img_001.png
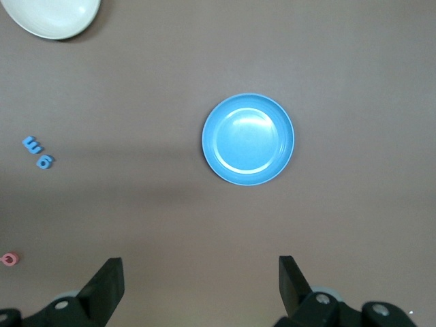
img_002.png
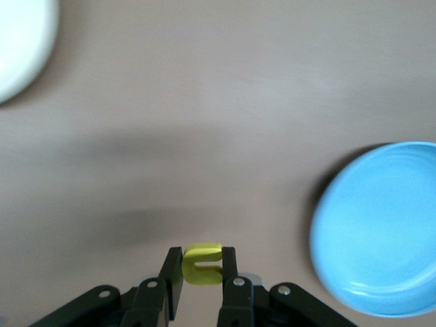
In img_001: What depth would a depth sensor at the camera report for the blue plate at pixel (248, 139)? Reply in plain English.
Seen from the camera, the blue plate at pixel (248, 139) lies at a depth of 22.9 inches.

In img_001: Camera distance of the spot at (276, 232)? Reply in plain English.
The spot at (276, 232) sits 24.6 inches from the camera.

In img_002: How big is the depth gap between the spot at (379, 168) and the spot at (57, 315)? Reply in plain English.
Measured from the camera, the spot at (379, 168) sits behind the spot at (57, 315) by 7.5 inches.

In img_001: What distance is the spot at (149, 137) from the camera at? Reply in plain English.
Along the camera's viewing axis, the spot at (149, 137) is 23.0 inches out.

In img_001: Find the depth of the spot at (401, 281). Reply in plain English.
Relative to the camera, the spot at (401, 281) sits at a depth of 25.5 inches.

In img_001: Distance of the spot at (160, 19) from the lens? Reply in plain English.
The image puts the spot at (160, 19) at a depth of 21.4 inches.

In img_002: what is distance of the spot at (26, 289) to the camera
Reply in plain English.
The image puts the spot at (26, 289) at a depth of 11.4 inches.

